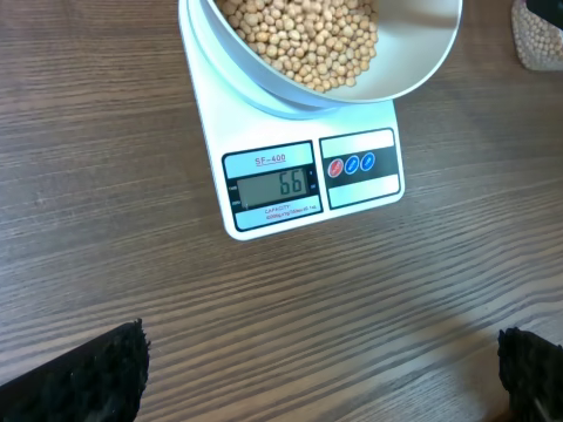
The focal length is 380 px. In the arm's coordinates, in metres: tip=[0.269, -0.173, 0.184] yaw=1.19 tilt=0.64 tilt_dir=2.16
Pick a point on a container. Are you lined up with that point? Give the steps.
Container: pixel (419, 22)
Going straight down, the gripper lands at: (227, 271)
Error right in the picture: about 0.114 m
Error up in the picture: about 0.174 m
Picture right, in the arm's axes = (cos(yaw), sin(yaw)) = (cos(1.19), sin(1.19)) = (0.372, 0.928)
Picture up, in the arm's axes = (-sin(yaw), cos(yaw)) = (-0.928, 0.372)
Move = error right * picture right + error up * picture up = 0.114 * (0.372, 0.928) + 0.174 * (-0.928, 0.372) = (-0.119, 0.171) m
New position = tip + move = (0.269, -0.173) + (-0.119, 0.171) = (0.150, -0.002) m
Length of the move = sqrt((-0.119)^2 + 0.171^2) = 0.208 m
Lined up (within 0.02 m)? 0.208 >= 0.02, so no
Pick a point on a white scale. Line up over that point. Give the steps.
White scale: pixel (306, 162)
Going straight down, the gripper lands at: (227, 271)
Error right in the picture: about 0.053 m
Error up in the picture: about 0.081 m
Picture right, in the arm's axes = (cos(yaw), sin(yaw)) = (cos(1.19), sin(1.19)) = (0.372, 0.928)
Picture up, in the arm's axes = (-sin(yaw), cos(yaw)) = (-0.928, 0.372)
Move = error right * picture right + error up * picture up = 0.053 * (0.372, 0.928) + 0.081 * (-0.928, 0.372) = (-0.055, 0.079) m
New position = tip + move = (0.269, -0.173) + (-0.055, 0.079) = (0.214, -0.094) m
Length of the move = sqrt((-0.055)^2 + 0.079^2) = 0.096 m
Lined up already (within 0.02 m)? 0.096 >= 0.02, so no
